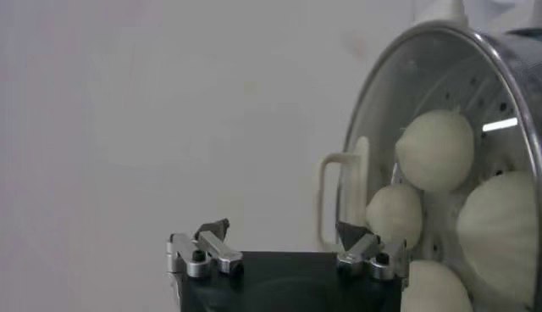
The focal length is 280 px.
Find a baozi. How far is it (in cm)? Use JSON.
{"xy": [436, 151], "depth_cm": 23.8}
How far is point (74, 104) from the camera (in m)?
0.578
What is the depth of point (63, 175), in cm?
55.6
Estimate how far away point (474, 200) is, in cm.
17.1
